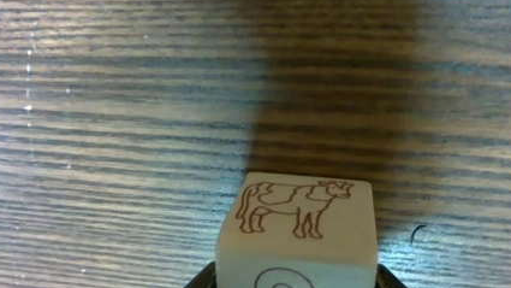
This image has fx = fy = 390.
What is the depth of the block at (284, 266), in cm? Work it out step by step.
Real size ≈ 2.9 cm
Endpoints: (216, 261), (374, 274)
Apparent size = √((374 − 216)² + (274 − 261)²) = 159 px
Depth = focal length × real size ÷ apparent size = 390 × 2.9 ÷ 159 = 7.1 cm
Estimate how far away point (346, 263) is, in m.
0.071
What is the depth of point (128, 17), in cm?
8.8
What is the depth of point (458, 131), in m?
0.089
